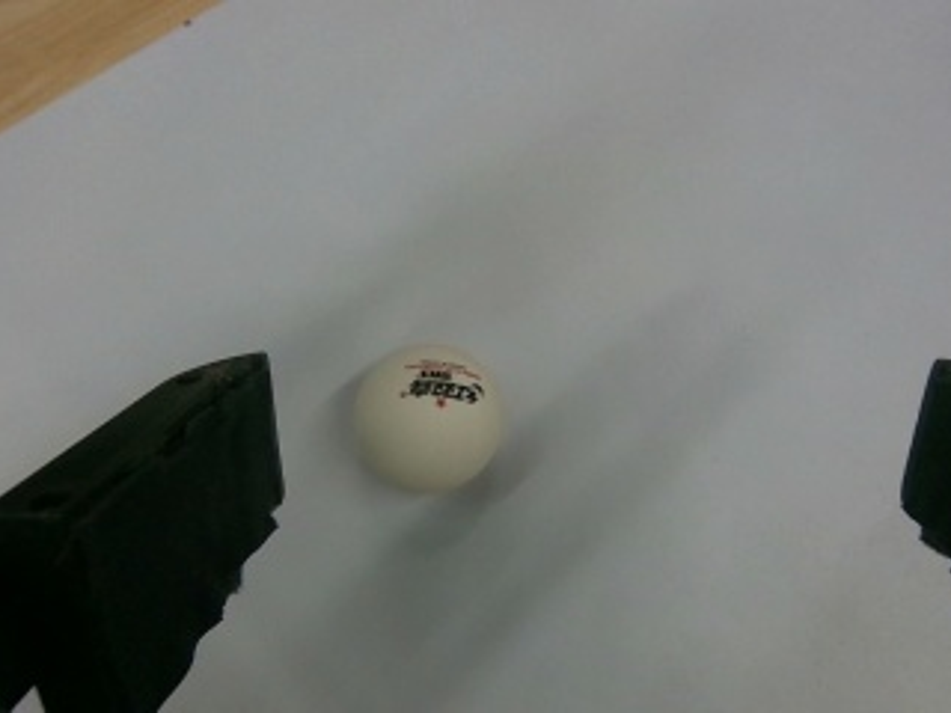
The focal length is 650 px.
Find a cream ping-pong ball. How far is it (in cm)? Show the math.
Pixel: (429, 426)
Edge pixels: (355, 418), (500, 418)
Size in pixels = 500 − 355 = 145 px
Physical size ≈ 3.7 cm
Distance = focal length × physical size / size in pixels = 650 × 3.7 / 145 = 16.6 cm
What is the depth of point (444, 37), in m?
0.237
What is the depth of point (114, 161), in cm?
21.3
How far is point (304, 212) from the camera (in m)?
0.212
